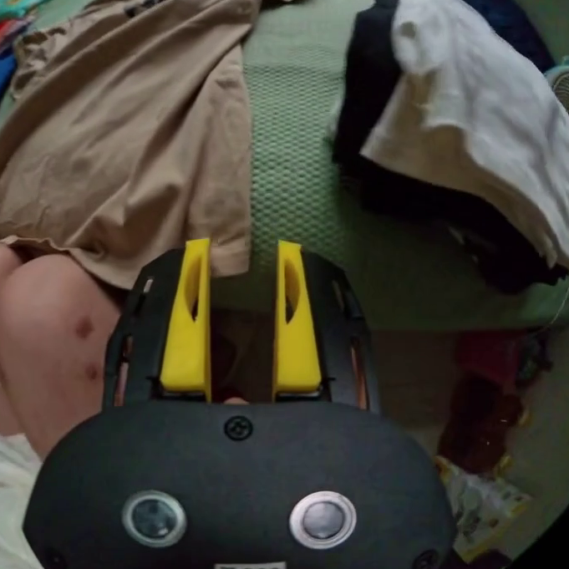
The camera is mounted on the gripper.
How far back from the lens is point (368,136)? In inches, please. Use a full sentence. In camera coordinates, point (368,136) has a depth of 5.7 inches.
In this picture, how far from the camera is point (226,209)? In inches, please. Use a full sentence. The z-distance from the camera to point (226,209) is 7.8 inches.
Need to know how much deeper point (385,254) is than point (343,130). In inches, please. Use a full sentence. The range offset of point (385,254) beyond point (343,130) is 2.3 inches.
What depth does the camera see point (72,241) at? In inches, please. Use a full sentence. Point (72,241) is at a depth of 7.3 inches.
